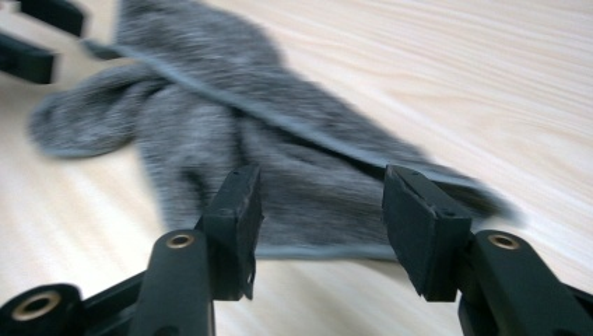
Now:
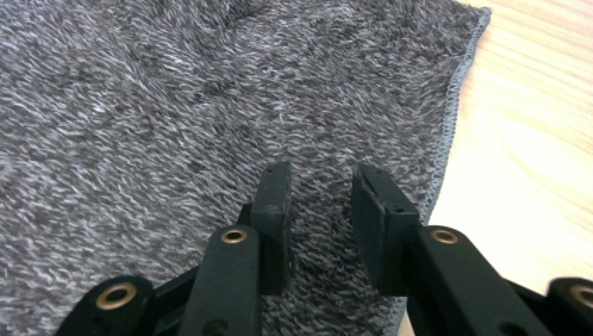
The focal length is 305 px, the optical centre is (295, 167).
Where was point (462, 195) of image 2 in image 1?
[508, 182]
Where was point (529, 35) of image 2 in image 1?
[561, 74]
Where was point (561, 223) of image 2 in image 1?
[591, 204]
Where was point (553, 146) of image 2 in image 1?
[583, 152]
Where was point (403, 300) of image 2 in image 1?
hidden
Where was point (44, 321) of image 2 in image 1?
hidden
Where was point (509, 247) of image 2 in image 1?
[547, 217]
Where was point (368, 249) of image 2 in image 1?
on the gripper
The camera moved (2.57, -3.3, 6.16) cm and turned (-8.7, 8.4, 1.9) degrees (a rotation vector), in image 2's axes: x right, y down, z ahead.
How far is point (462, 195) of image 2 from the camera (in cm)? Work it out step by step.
Same point in image 1: (508, 182)
Lens distortion: small
Without the rotation = (508, 182) rotated by (8.7, -8.4, -1.9) degrees = (448, 130)
Parallax in y = 130 - 195 = -65 px
Pixels from centre = 130 - 167 = -37 px
Depth = (focal length * move down - pixels from centre * move ahead) / parallax = (305 * (-3.3) - (-37) * 6.16) / (-65) = (-1006.5 - (-227.92)) / (-65) = -778.58 / (-65) = 12.0 cm
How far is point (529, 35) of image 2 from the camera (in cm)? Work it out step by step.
Same point in image 1: (561, 74)
Lens distortion: small
Without the rotation = (561, 74) rotated by (8.7, -8.4, -1.9) degrees = (499, 26)
Parallax in x = 499 - 529 = -30 px
Pixels from centre = 499 - 295 = 204 px
Depth = (focal length * move right - pixels from centre * move ahead) / parallax = (305 * 2.57 - 204 * 6.16) / (-30) = (783.85 - 1256.64) / (-30) = -472.79 / (-30) = 15.8 cm
